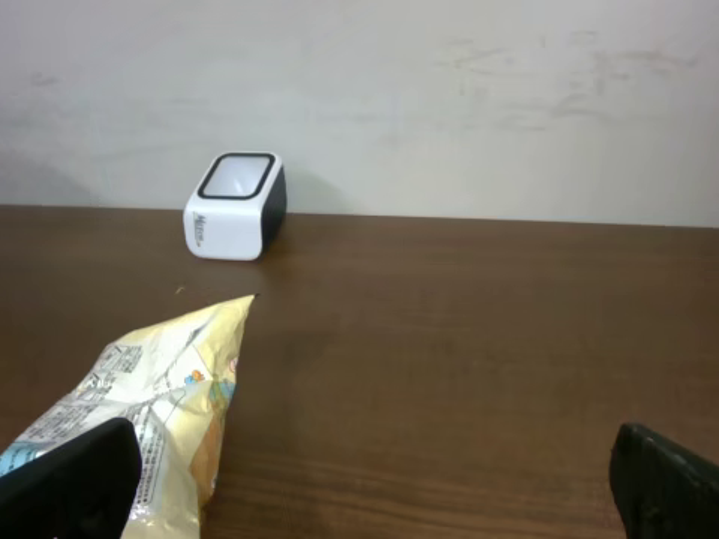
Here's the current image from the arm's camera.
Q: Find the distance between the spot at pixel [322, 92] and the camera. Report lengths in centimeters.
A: 57.7 cm
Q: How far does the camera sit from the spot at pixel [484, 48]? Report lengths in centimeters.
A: 51.9 cm
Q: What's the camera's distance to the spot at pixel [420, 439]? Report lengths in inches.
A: 12.4 in
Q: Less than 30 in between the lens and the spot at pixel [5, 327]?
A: Yes
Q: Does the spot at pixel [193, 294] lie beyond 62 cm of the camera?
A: No
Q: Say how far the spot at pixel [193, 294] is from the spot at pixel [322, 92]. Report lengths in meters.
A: 0.280 m
